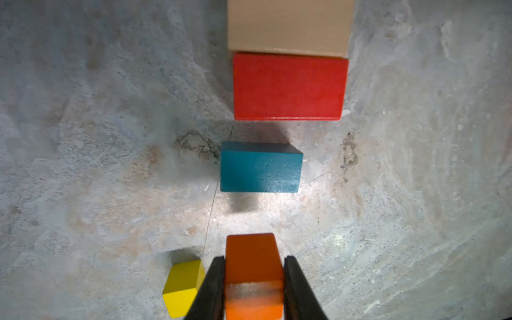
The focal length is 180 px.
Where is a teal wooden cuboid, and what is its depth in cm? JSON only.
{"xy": [260, 167], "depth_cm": 10.8}
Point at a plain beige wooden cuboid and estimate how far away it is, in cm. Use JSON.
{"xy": [288, 28], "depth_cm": 8.4}
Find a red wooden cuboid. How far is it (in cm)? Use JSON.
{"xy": [288, 87], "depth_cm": 9.2}
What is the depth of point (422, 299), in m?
0.201
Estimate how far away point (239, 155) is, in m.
0.105
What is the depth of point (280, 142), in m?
0.130
